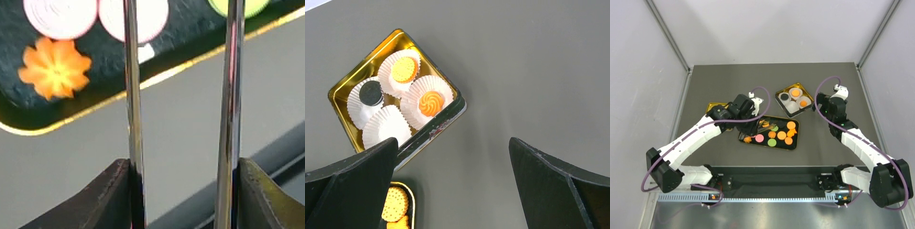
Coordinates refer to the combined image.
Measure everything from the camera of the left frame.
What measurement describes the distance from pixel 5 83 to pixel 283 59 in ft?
0.645

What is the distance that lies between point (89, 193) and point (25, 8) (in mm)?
191

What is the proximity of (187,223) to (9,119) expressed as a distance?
0.550ft

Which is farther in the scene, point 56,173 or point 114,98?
point 56,173

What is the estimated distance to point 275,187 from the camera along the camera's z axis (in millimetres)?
113

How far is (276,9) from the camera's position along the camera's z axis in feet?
0.942

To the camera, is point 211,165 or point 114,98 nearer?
point 114,98

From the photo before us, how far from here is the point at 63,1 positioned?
0.890 ft

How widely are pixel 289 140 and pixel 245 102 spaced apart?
5.3 cm

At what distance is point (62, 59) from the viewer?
0.929 feet

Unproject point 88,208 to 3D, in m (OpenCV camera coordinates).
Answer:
(-0.014, 0.022, 0.099)

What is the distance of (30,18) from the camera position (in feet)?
0.895

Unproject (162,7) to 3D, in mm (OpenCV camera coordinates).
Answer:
(7, -70, 280)

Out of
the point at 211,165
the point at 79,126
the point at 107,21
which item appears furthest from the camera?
the point at 211,165

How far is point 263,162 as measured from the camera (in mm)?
347

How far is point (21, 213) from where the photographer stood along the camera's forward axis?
33.2 centimetres

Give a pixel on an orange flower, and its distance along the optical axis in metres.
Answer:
(53, 67), 0.283 metres

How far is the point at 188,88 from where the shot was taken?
313 millimetres
